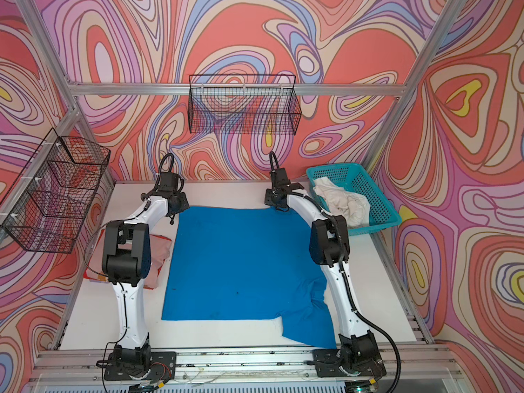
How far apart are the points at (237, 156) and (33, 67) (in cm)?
78.2
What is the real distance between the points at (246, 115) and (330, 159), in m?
0.46
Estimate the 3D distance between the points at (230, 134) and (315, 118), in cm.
35.6
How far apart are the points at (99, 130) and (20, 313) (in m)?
0.70
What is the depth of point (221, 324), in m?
0.83
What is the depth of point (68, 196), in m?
0.94
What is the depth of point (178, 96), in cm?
97.6
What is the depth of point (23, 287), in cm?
72.4
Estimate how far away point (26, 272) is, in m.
0.73
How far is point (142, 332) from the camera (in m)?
0.65
